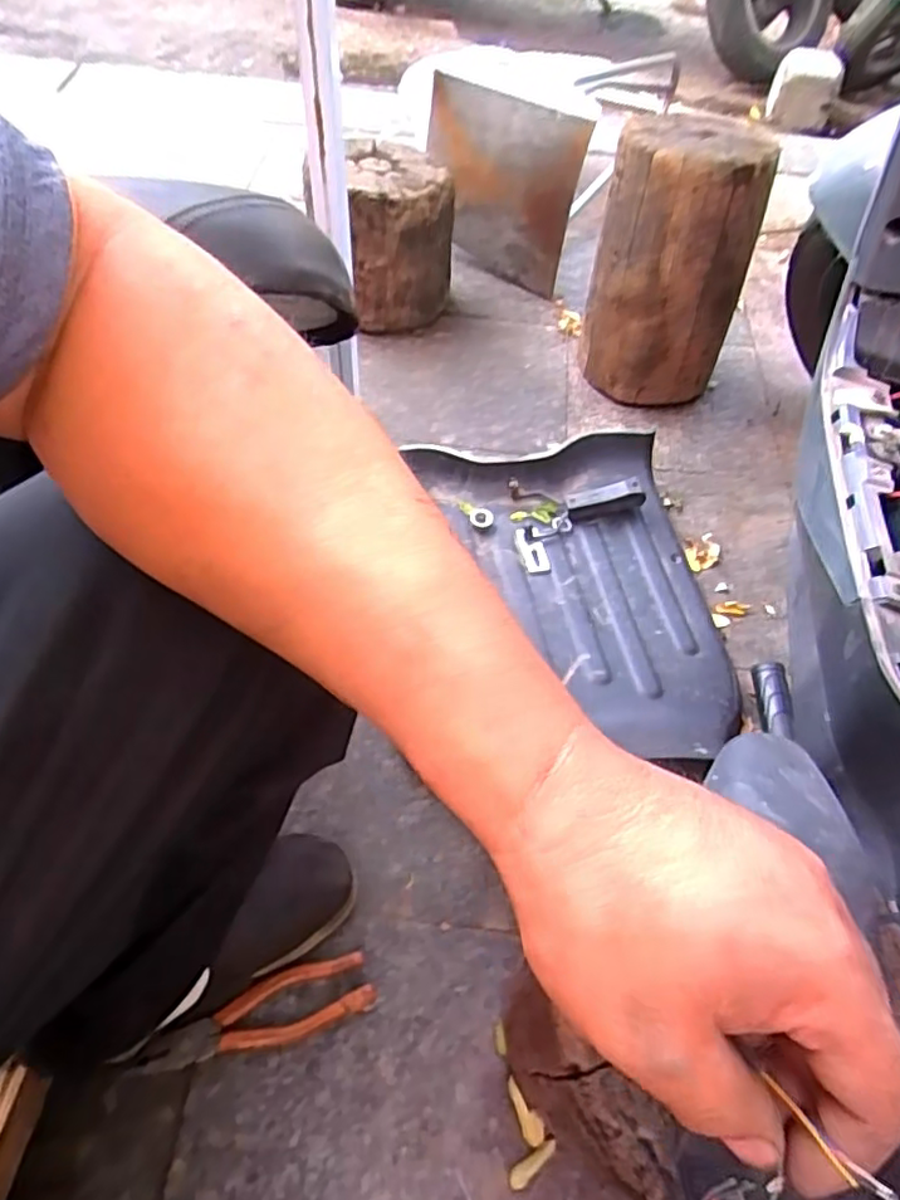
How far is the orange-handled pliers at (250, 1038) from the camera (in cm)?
57.9
